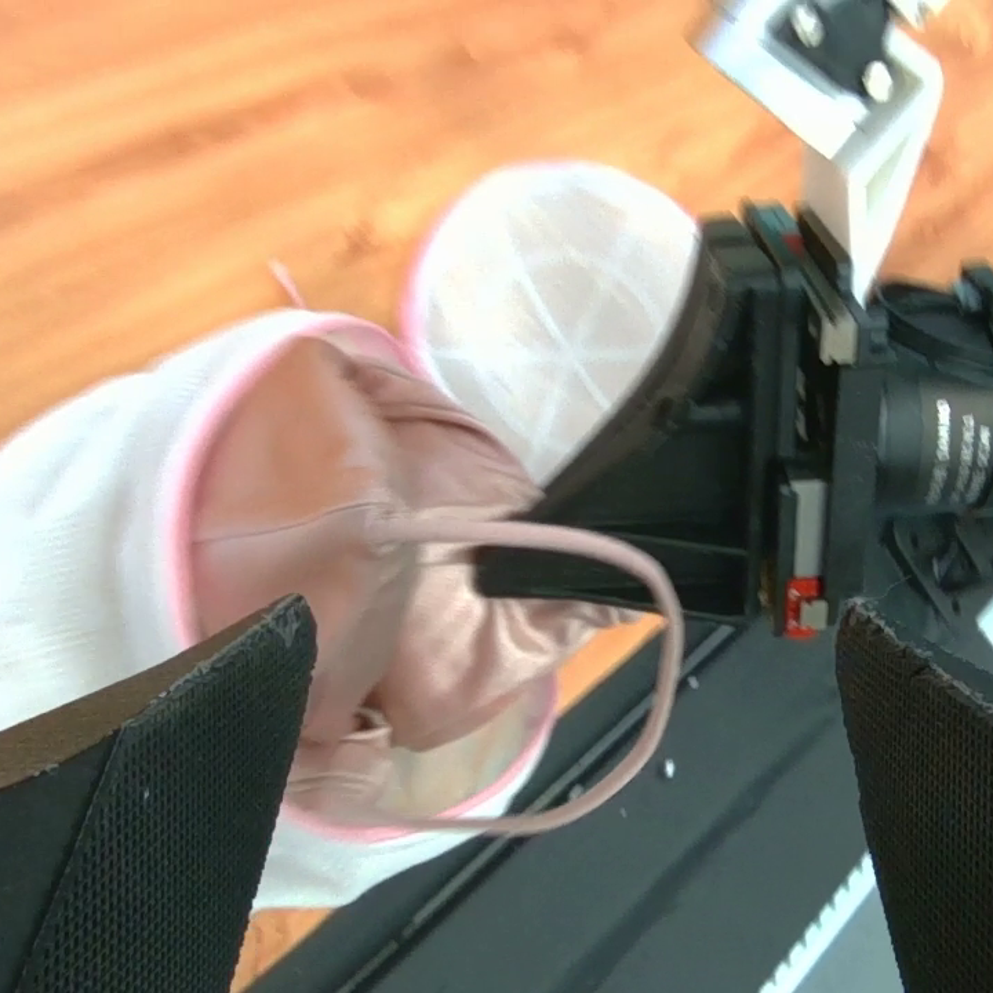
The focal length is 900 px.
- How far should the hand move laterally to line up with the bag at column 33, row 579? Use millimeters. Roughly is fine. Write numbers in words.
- left by one hundred sixty-six millimetres
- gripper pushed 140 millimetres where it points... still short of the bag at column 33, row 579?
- no
